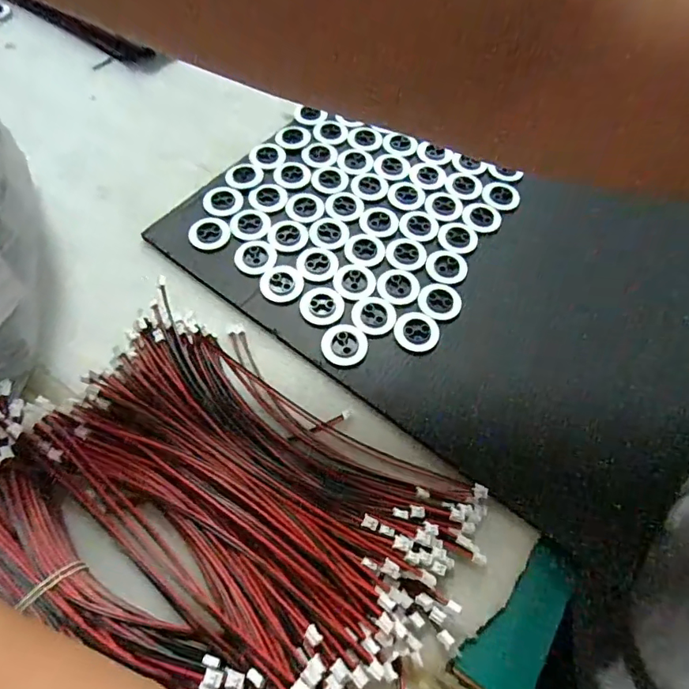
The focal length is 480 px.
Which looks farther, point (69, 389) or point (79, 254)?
point (79, 254)

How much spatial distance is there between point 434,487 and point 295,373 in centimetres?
10.5

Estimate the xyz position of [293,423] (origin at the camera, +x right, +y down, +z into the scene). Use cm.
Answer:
(-2.9, 4.5, 27.7)

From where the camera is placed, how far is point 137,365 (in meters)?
0.27

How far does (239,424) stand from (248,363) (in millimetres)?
48

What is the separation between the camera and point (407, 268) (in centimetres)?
33.3

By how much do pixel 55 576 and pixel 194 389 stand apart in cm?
10.5

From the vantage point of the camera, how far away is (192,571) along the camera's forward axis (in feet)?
0.74

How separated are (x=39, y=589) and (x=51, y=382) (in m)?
0.12

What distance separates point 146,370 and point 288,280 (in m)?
0.11

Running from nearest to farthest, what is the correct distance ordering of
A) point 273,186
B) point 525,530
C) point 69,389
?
point 525,530, point 69,389, point 273,186

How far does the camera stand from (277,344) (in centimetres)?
30.7

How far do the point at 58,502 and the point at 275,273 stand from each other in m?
0.18

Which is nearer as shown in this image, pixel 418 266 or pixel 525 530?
pixel 525 530

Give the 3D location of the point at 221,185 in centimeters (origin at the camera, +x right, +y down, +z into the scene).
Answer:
(-9.2, -11.9, 36.1)

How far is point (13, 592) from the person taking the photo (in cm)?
20.9

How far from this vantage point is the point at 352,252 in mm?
337

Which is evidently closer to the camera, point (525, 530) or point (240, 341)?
point (525, 530)

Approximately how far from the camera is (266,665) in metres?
0.20

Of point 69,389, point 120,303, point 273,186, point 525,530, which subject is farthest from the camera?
point 273,186

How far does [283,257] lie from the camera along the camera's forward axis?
33.2 centimetres

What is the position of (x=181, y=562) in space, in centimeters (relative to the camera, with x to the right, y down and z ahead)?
(-7.7, 10.3, 22.8)

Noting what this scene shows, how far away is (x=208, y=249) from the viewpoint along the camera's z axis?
334mm
